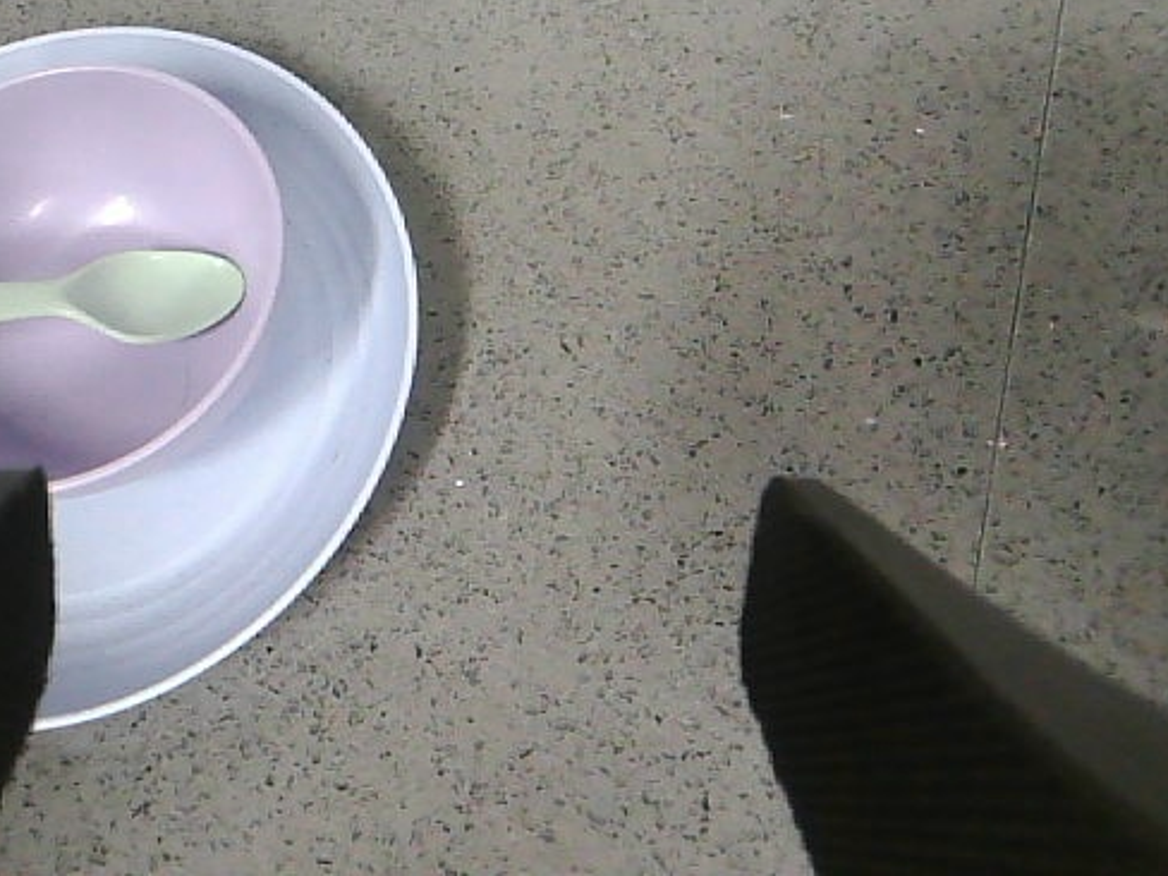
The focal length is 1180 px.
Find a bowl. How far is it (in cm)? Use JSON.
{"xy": [68, 168], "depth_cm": 40.2}
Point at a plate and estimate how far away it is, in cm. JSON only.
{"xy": [180, 554], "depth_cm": 34.7}
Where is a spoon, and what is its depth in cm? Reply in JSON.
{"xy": [142, 295], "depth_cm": 37.3}
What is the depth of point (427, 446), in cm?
36.0
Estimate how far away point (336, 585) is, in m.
0.345
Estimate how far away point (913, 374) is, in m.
0.349
